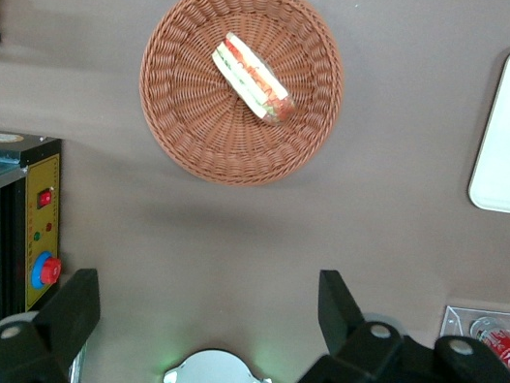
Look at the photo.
Q: How far across, left or right, is the sandwich from the jaws?
A: 3.0 cm right
Q: wrist view, fingers at the sandwich, up or down?
A: up
Q: Tell me the along-axis distance from the gripper's tips to the sandwich.
A: roughly 35.2 cm
